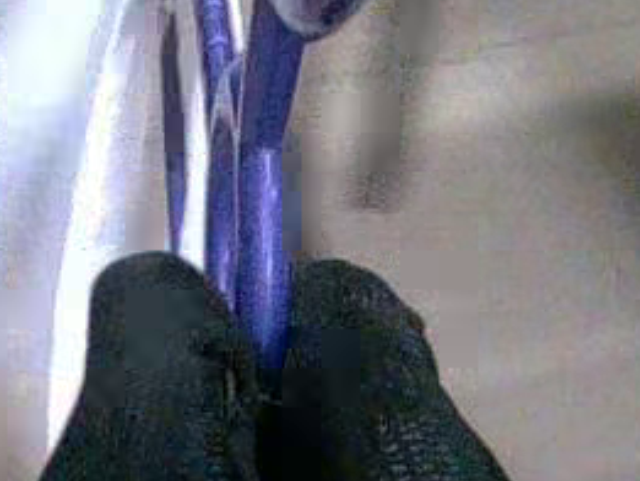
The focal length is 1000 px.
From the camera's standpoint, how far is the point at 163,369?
0.069 metres

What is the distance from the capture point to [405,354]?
0.255ft

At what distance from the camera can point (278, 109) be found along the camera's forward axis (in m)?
0.085

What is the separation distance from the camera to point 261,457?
0.076 metres

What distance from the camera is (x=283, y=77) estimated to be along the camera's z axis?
8.2cm

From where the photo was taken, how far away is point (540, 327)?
98.3cm

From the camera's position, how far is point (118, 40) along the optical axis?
0.161 m

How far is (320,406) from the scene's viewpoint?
0.238 ft

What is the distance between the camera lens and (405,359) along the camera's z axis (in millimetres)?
77
